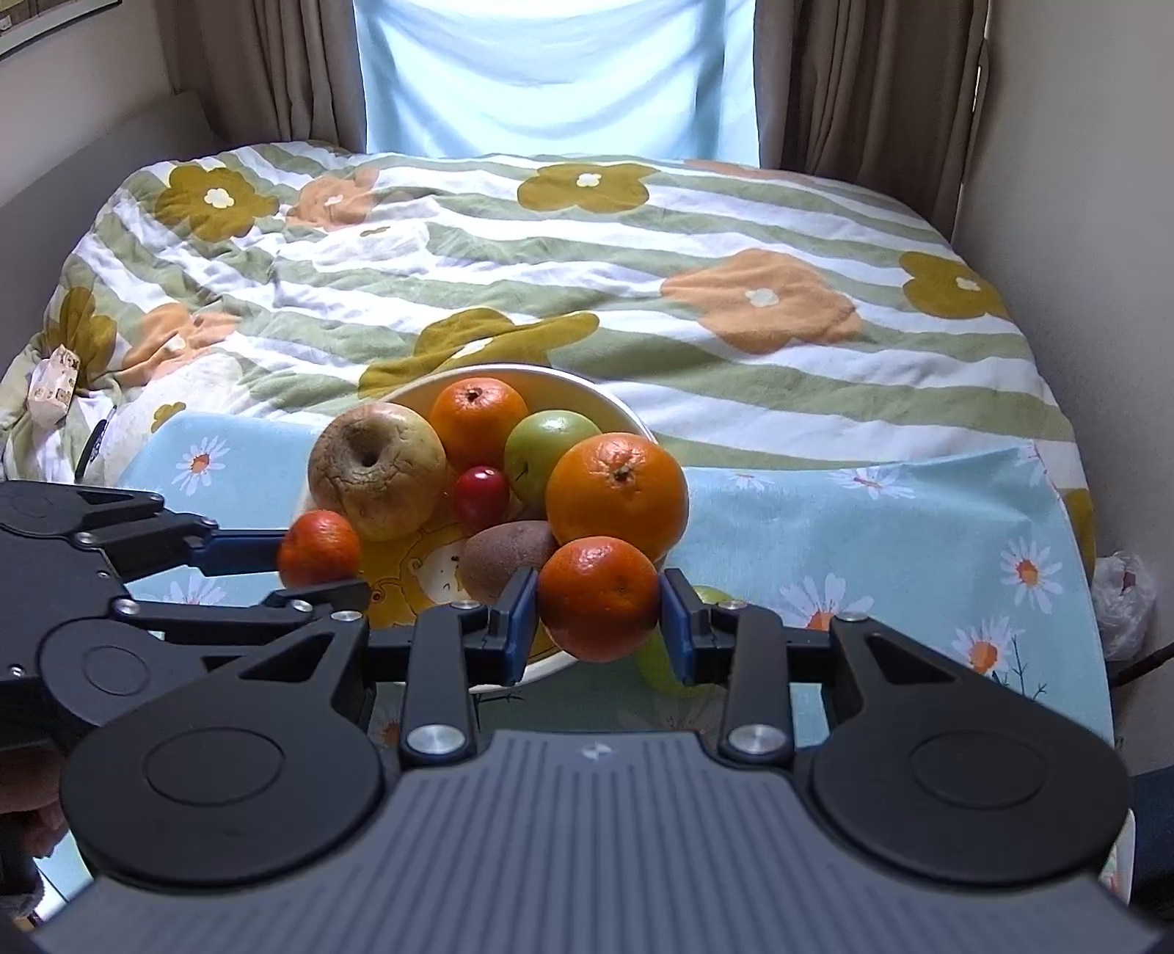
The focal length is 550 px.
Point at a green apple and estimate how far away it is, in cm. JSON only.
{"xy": [544, 435], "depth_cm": 26.9}
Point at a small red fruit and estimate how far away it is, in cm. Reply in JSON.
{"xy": [483, 488], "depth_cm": 27.4}
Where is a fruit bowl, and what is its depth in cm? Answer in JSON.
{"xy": [409, 574], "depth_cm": 27.2}
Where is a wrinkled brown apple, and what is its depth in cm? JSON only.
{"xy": [376, 461], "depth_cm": 25.5}
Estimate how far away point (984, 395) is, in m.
0.566
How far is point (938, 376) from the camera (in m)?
0.610
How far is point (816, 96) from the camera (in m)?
1.046
